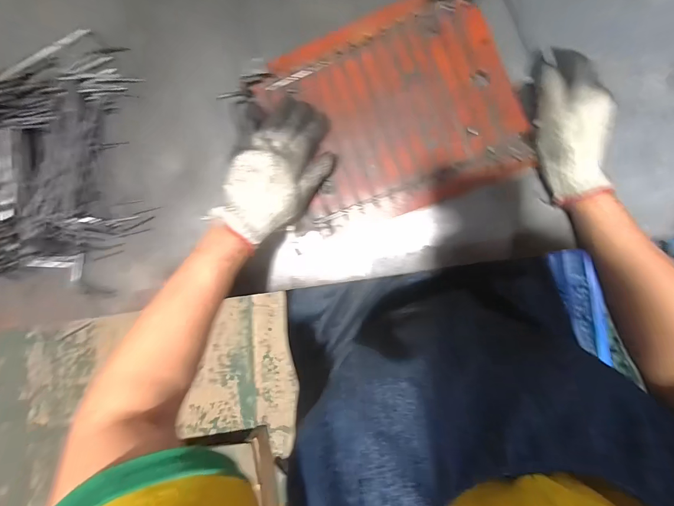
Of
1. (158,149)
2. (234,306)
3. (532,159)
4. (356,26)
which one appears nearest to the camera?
(532,159)

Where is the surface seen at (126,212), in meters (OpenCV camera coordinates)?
(-0.295, -0.058, 0.487)

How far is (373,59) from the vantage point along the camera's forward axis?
1.295 feet

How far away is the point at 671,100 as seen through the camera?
1.150 ft

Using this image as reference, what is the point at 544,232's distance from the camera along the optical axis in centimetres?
37.6

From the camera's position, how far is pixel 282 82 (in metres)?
0.430

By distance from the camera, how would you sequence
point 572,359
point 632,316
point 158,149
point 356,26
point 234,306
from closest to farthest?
point 572,359, point 632,316, point 356,26, point 158,149, point 234,306

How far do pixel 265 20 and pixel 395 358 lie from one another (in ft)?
1.417

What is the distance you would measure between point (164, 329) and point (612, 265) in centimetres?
40.8

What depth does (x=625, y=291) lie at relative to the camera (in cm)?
30.4

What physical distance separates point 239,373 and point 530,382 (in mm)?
1140

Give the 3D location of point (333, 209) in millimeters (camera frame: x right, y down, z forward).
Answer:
(-4, -55, 413)

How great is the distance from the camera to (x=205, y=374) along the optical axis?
1224 mm

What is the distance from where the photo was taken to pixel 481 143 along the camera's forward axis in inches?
14.85

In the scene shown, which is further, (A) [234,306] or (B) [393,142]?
(A) [234,306]

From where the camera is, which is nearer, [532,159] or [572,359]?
[572,359]

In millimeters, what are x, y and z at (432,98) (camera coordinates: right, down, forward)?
(114, -184, 386)

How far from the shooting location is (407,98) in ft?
1.278

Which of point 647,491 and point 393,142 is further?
point 393,142

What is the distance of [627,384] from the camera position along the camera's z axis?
238 millimetres

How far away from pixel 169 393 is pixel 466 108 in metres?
0.415

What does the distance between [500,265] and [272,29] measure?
43.6 cm

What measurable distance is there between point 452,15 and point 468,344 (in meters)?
0.369
